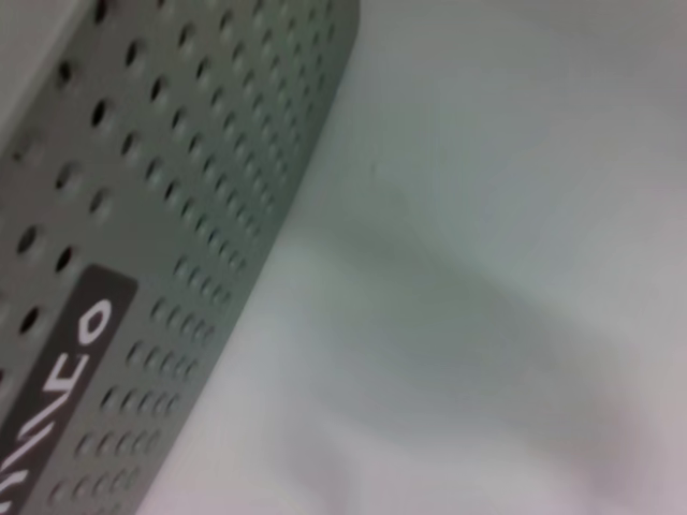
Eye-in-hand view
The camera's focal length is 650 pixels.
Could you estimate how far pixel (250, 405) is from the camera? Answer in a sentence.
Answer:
The camera sees pixel (250, 405) at a depth of 21.1 centimetres.
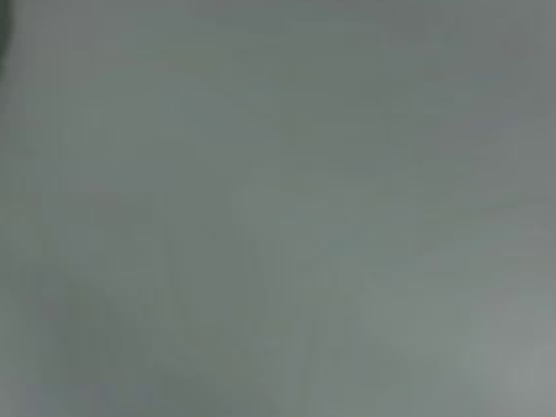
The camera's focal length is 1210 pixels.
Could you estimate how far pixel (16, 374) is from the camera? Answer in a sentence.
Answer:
The camera sees pixel (16, 374) at a depth of 22.4 centimetres.
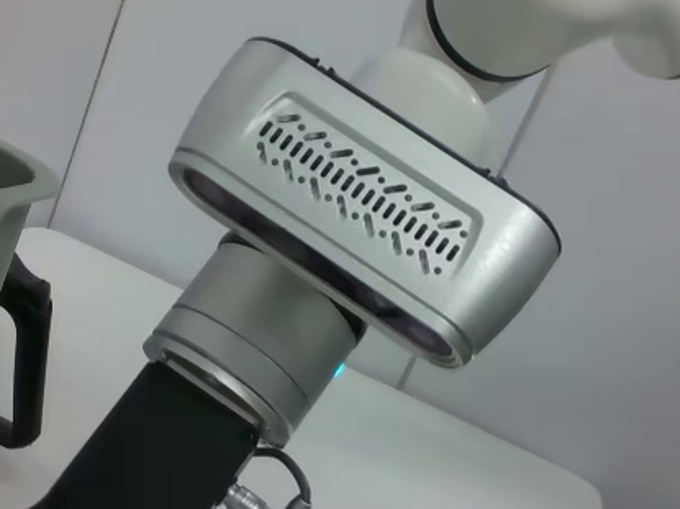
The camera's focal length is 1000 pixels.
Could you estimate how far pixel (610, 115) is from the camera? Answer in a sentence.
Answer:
The camera sees pixel (610, 115) at a depth of 88.1 centimetres.
